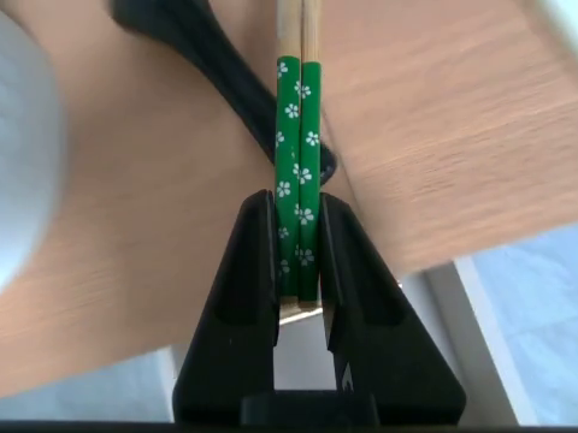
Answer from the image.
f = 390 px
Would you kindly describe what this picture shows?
A black gripper is holding a pair of green chopsticks with a white flower pattern above a wooden surface, with a dark utensil-like object behind them and a rounded white object at the left edge.
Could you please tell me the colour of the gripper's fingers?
Black
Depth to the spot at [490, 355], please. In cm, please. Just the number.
42.3
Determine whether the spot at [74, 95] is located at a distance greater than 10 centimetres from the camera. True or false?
True.
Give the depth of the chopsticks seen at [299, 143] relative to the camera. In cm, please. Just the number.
14.7
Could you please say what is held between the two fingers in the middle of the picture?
A pair of chopsticks
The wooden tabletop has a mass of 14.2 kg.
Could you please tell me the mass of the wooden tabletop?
14.2 kg
